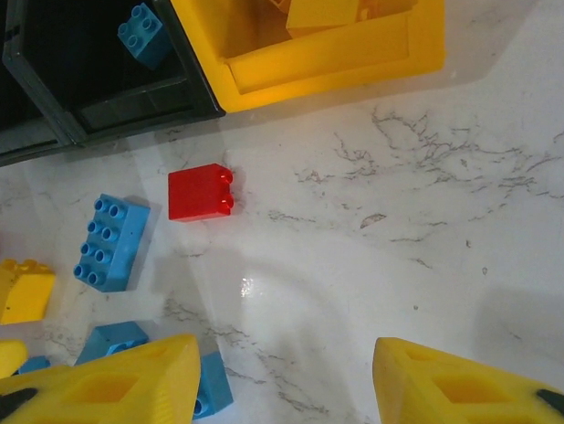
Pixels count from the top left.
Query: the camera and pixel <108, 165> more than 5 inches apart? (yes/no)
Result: Yes.
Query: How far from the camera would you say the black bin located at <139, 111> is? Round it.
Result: 9 inches.
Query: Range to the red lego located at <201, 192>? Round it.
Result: 9 inches.
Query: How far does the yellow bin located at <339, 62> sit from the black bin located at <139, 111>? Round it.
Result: 5 inches.
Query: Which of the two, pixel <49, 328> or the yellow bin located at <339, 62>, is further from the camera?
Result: Pixel <49, 328>.
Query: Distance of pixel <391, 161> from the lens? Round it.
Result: 8 inches.
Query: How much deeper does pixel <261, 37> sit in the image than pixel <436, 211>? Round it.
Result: 2 inches.
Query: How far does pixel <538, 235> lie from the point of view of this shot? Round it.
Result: 6 inches.
